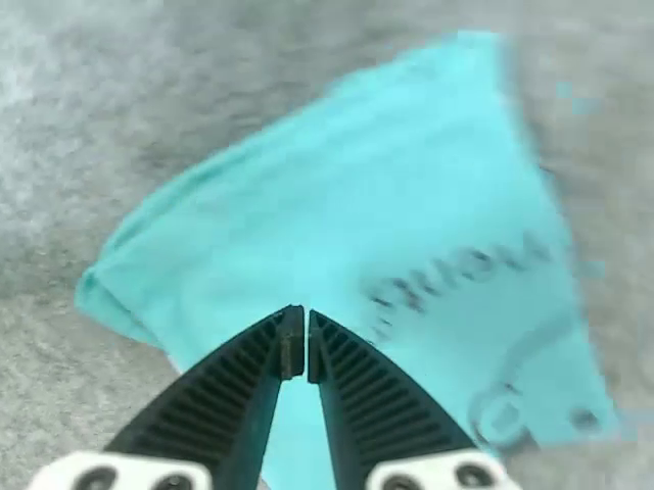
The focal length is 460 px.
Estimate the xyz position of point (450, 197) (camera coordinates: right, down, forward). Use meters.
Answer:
(0.041, -0.017, 0.168)

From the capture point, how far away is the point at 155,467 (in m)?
0.072

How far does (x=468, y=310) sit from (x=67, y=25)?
0.171 meters

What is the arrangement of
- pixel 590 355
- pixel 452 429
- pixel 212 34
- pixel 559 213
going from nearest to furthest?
pixel 452 429, pixel 212 34, pixel 559 213, pixel 590 355

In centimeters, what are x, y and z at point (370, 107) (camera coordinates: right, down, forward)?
(1.1, -4.7, 15.6)

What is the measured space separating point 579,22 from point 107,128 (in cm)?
15.9

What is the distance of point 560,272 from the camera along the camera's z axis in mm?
182

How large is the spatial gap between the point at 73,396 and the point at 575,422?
22.6cm

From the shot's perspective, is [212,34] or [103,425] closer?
[212,34]

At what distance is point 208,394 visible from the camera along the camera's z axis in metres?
0.094

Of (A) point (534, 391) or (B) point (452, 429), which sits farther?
(A) point (534, 391)

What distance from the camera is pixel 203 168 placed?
0.164m

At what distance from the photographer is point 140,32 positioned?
0.146 m

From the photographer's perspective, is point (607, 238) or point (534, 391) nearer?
point (607, 238)

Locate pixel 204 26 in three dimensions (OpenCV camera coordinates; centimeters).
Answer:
(-4.1, -6.9, 14.5)

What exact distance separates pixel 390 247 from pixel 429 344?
0.042 metres

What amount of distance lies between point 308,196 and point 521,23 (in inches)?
3.51

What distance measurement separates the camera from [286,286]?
0.565 feet

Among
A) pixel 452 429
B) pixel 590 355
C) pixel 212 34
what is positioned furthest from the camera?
pixel 590 355

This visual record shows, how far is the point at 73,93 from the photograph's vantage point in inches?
6.02

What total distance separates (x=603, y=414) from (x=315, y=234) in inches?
6.26

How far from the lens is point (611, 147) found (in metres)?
0.165

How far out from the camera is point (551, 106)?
158mm
